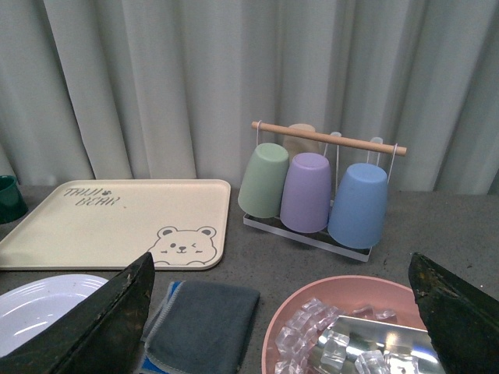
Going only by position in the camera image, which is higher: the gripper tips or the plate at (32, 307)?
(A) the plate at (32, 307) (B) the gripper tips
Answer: B
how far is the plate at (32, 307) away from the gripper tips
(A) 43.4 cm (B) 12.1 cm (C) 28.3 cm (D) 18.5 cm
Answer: A
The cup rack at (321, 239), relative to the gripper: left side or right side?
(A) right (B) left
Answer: A
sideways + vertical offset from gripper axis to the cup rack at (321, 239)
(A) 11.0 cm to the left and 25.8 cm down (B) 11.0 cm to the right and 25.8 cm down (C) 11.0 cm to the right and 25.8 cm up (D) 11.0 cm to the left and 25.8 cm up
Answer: B
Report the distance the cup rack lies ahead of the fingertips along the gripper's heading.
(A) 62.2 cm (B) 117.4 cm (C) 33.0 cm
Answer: C
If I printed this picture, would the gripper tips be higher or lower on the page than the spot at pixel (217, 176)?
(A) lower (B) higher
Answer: A
